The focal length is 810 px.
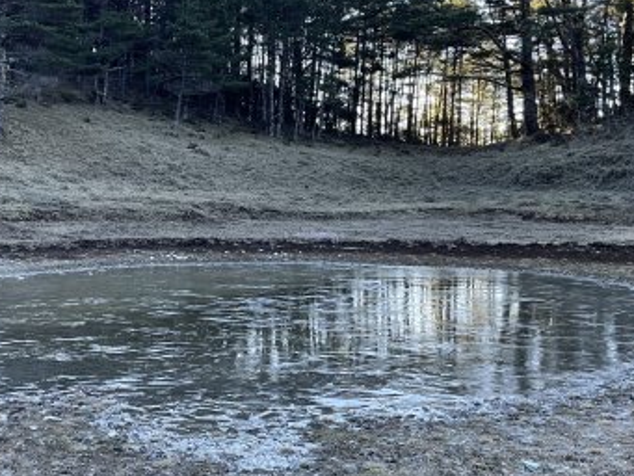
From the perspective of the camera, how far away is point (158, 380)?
9386 millimetres

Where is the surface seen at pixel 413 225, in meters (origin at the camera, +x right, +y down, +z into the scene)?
(3.53, -0.49, 31.33)

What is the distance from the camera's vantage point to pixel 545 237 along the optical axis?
28201 millimetres

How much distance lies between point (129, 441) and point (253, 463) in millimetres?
1222

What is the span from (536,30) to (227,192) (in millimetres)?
24071

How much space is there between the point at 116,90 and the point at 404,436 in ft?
177

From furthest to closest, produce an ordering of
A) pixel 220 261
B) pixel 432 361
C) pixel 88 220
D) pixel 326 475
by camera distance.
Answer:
pixel 88 220 → pixel 220 261 → pixel 432 361 → pixel 326 475

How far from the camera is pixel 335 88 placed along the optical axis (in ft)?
201

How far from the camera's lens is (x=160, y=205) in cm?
3114

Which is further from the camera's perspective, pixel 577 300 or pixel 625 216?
pixel 625 216

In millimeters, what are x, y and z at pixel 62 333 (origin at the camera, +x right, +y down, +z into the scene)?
(-3847, 1441, 11808)

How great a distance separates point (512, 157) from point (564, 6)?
1077 cm

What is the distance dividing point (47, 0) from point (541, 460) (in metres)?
45.0

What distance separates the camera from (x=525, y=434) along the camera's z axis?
788cm

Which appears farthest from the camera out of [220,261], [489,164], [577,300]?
[489,164]

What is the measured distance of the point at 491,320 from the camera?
46.8 ft

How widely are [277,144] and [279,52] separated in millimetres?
11067

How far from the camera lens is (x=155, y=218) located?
97.4ft

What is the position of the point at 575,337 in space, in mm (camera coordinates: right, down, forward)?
(3836, 1485, 12917)

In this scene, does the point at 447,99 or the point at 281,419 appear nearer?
the point at 281,419

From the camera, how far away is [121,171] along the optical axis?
3935 cm

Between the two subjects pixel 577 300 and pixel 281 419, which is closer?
pixel 281 419

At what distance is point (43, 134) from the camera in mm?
42528
